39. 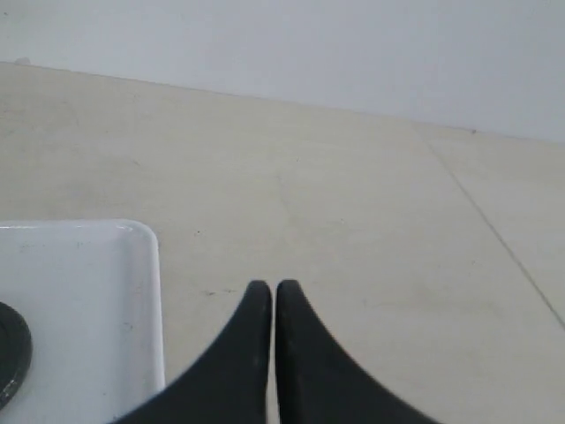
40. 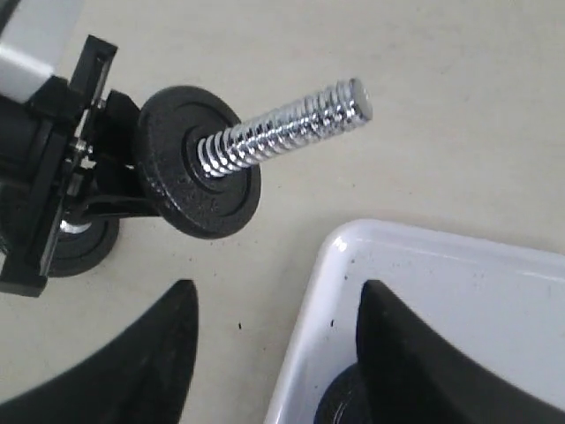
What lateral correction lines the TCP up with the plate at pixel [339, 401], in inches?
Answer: 1.3 inches to the right.
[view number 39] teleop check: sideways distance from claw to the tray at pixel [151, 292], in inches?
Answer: 3.8 inches to the left.
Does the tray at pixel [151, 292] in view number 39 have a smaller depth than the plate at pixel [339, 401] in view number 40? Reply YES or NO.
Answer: NO.
